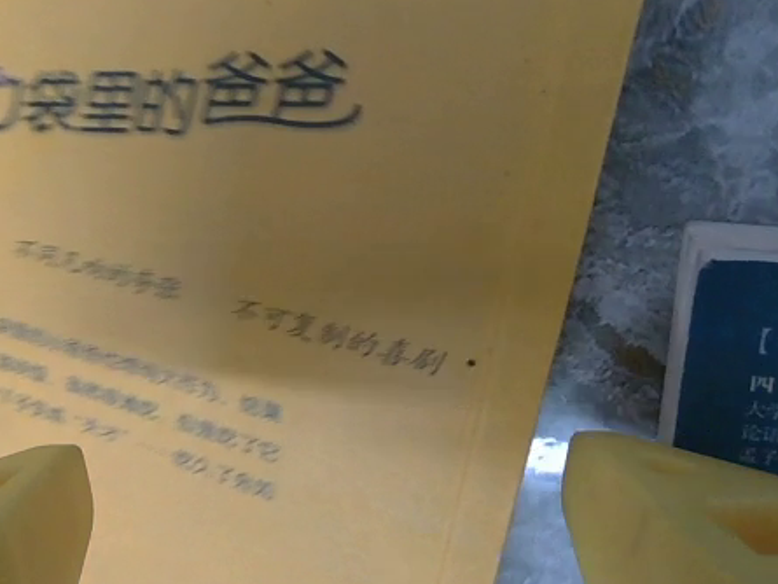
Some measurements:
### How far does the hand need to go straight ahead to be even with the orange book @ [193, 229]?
3.4 centimeters.

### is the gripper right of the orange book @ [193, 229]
Yes.

